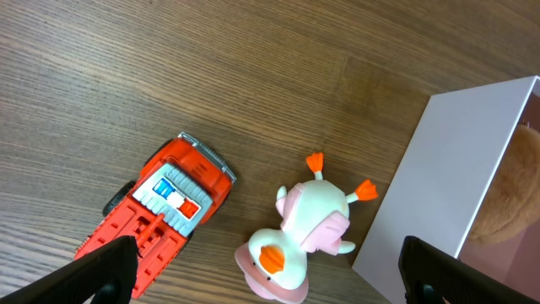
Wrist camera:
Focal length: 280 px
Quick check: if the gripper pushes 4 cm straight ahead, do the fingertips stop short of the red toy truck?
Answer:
yep
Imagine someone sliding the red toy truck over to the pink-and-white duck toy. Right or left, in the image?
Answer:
right
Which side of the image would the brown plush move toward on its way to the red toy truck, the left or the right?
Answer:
left
